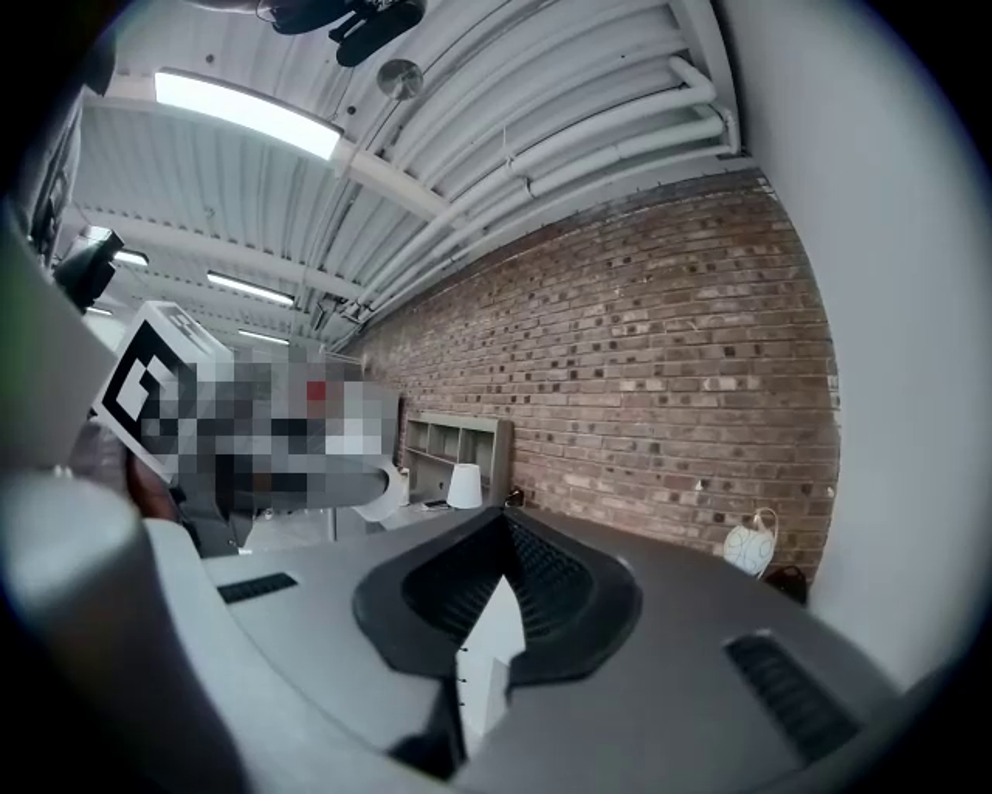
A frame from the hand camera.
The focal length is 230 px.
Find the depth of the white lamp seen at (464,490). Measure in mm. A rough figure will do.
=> Somewhere near 955 millimeters.
